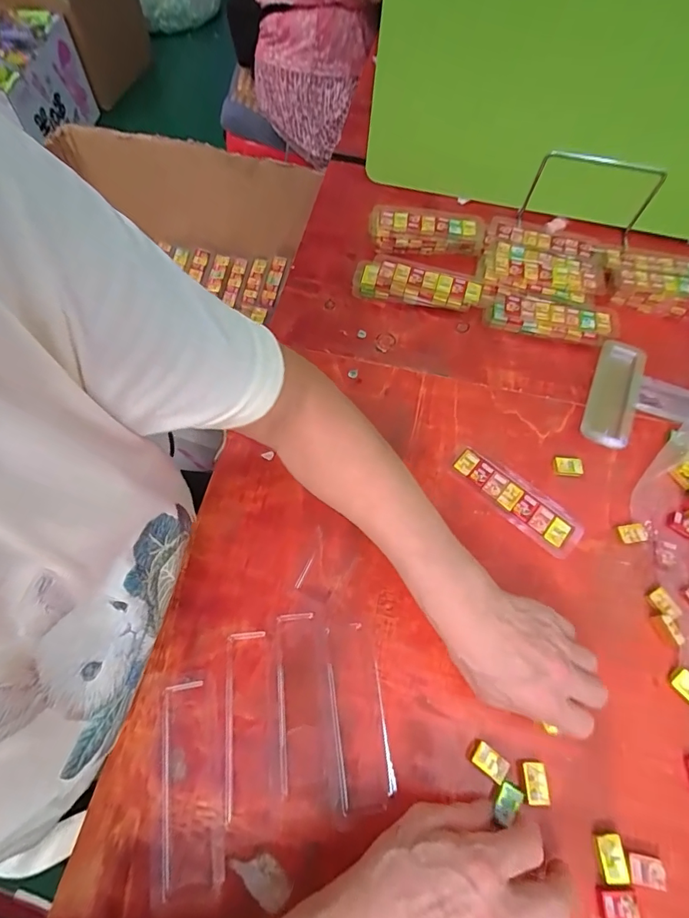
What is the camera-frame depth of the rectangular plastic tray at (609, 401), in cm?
47.9
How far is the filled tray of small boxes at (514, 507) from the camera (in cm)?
42.4
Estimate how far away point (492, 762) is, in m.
0.325
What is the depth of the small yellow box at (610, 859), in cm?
30.7
